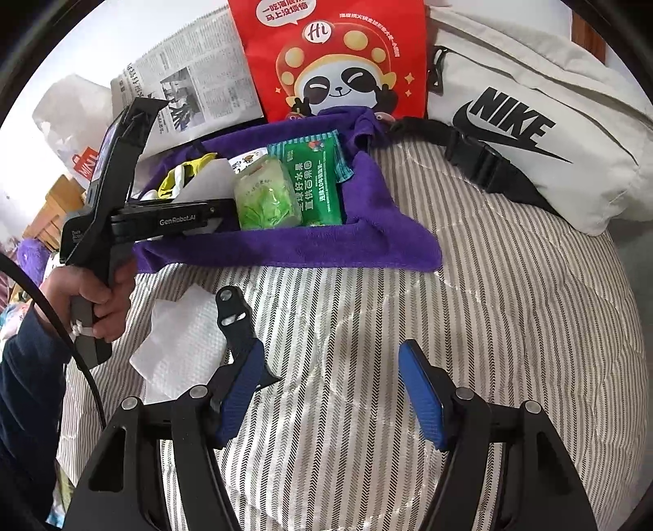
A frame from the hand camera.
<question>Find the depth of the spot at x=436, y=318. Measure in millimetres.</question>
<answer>162 millimetres.</answer>
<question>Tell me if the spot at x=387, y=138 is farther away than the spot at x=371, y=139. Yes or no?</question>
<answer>Yes.</answer>
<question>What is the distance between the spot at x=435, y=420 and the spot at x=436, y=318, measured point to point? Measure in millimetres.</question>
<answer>104 millimetres.</answer>
